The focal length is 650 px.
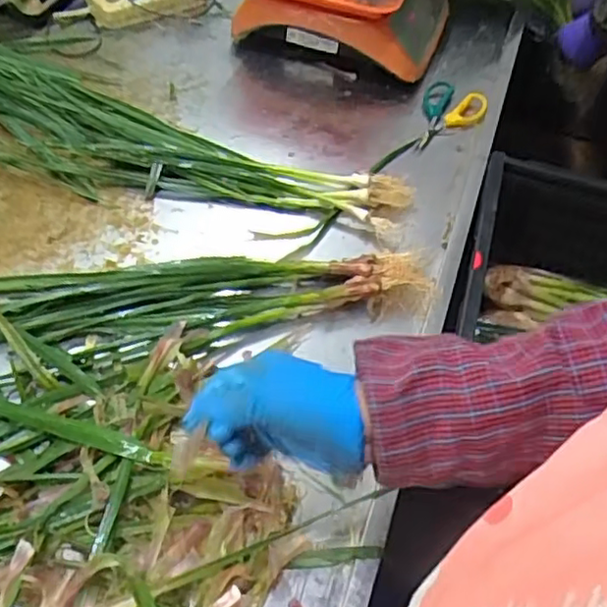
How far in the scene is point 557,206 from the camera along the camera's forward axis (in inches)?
33.28

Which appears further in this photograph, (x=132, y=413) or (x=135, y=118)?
(x=135, y=118)

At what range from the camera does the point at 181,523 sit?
1.660ft

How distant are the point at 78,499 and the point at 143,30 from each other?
748mm

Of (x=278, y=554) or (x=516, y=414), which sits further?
(x=278, y=554)

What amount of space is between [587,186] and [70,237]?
63.0 centimetres

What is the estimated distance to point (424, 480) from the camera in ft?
1.31

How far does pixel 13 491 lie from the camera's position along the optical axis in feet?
1.68

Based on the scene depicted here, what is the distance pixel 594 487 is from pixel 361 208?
56.7cm

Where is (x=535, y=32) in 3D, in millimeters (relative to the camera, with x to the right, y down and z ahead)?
(391, -457, 1134)

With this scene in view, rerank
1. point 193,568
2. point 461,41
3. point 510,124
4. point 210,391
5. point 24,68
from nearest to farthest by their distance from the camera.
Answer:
point 210,391, point 193,568, point 24,68, point 461,41, point 510,124

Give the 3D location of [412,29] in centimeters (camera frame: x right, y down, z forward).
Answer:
(15.4, -39.0, 94.8)

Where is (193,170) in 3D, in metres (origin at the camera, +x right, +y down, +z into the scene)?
(-0.134, -0.160, 0.779)

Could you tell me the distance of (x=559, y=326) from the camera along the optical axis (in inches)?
16.16

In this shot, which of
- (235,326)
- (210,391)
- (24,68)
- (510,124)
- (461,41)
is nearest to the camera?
(210,391)

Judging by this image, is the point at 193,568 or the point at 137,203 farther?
the point at 137,203

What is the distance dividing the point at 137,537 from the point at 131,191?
44.0cm

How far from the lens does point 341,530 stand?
56.1 cm

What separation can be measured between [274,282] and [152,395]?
0.665 feet

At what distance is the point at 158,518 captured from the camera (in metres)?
0.50

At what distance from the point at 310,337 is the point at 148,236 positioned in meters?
0.23

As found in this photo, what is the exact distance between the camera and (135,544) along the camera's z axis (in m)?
0.49

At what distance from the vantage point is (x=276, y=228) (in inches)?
31.52
